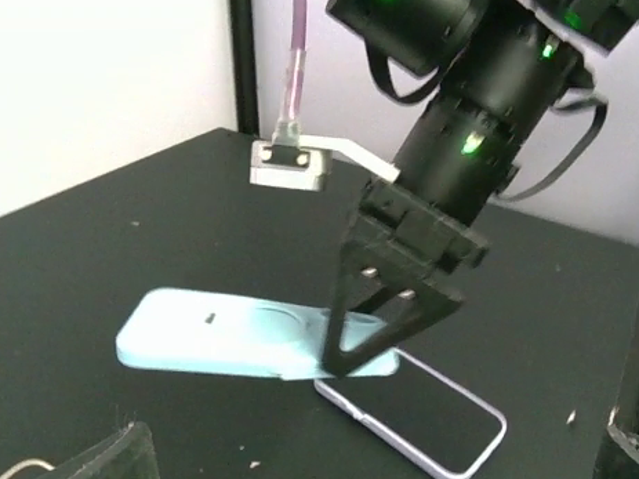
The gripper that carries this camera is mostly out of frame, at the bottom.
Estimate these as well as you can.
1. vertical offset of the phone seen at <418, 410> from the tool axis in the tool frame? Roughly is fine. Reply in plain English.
The gripper's vertical error to the phone seen at <418, 410>, expressed in its own frame, is 8 inches down.
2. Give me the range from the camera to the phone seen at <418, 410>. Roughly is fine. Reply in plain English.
The phone seen at <418, 410> sits 17 inches from the camera.
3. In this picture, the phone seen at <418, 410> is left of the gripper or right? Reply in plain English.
To reach the phone seen at <418, 410>, the hand has to go right.
